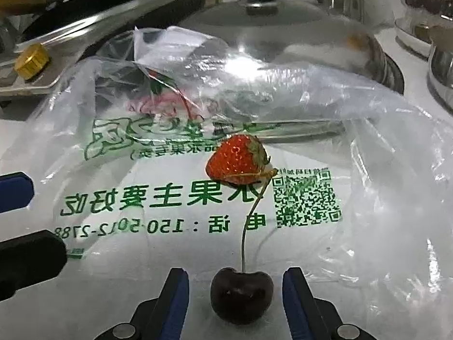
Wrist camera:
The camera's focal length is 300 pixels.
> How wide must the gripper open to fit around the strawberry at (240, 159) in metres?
It measures about 0.04 meters.
